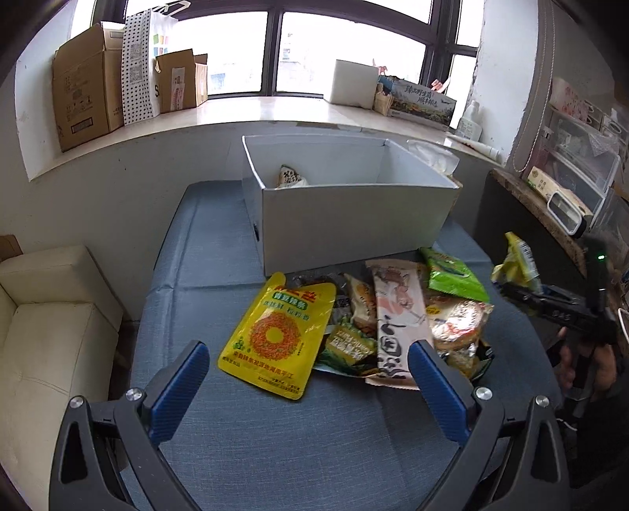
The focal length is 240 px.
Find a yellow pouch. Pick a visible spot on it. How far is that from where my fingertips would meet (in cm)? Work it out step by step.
Where the fingertips would meet: at (310, 335), depth ≈ 13.1 cm
Yellow pouch: at (271, 350), depth ≈ 21.8 cm
Ahead = object depth − fingertip depth = 21.8 − 13.1 = 8.7 cm
Right of the fingertips ≈ -3.6 cm
Down from the fingertips ≈ 3.9 cm
Distance = √(ahead² + right² + down²) = √(8.7² + (-3.6)² + 3.9²) = 10.2 cm
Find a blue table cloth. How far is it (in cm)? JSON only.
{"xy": [354, 446], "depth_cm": 17.3}
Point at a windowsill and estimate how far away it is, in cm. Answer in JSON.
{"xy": [311, 111], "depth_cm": 53.0}
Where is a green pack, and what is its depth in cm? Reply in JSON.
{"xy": [451, 277], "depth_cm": 24.5}
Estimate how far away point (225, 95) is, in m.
0.732
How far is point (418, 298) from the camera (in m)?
0.245
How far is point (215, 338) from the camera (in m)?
0.234
